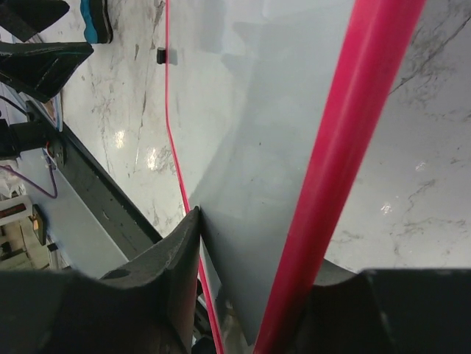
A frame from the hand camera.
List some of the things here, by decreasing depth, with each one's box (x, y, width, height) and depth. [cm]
1. small black plastic part: [29, 204, 19, 42], 99.2 cm
2. blue shoe: [80, 0, 33, 44], 37.0 cm
3. small black plastic part: [157, 47, 9, 17], 31.2 cm

